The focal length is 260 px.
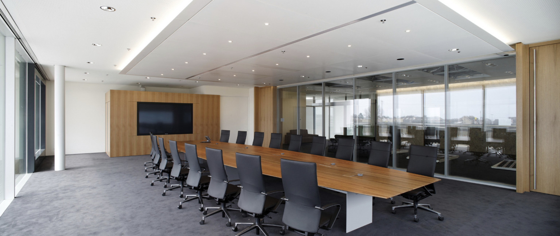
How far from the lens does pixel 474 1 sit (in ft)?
11.2

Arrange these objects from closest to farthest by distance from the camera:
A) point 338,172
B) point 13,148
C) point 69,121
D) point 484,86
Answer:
point 338,172 → point 13,148 → point 484,86 → point 69,121

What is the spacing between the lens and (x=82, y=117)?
1090 centimetres

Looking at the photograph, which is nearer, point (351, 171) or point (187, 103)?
point (351, 171)

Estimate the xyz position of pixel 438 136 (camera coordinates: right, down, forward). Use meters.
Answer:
(4.00, 0.47, 6.67)

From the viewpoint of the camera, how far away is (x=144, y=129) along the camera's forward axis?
428 inches

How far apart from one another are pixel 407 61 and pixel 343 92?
2.78 meters

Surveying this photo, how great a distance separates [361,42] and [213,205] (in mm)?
3859

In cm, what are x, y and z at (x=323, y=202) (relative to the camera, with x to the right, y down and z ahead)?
(73, 143, 446)

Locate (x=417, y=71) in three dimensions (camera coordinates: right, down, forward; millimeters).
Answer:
(3687, -1239, 7094)

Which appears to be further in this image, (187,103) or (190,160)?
(187,103)

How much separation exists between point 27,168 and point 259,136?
6150mm

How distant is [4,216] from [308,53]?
5760 mm

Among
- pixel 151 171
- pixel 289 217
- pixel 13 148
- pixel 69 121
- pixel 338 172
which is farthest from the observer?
pixel 69 121

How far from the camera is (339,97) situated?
9148mm

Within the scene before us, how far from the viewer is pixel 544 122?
5.16 m

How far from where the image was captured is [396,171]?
12.7ft

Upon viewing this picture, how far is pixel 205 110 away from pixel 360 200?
1024cm

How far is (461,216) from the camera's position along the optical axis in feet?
12.9

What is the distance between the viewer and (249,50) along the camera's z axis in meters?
5.46

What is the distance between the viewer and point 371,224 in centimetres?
365

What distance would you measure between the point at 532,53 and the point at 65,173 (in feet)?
37.1
